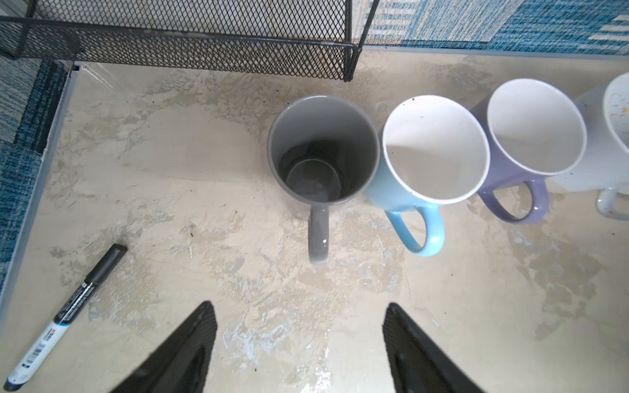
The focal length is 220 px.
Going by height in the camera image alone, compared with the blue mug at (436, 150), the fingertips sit lower.
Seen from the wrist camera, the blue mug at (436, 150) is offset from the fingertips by 13.1 centimetres to the right.
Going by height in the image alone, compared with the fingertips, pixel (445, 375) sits lower.
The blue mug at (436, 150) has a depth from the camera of 21.1 centimetres.
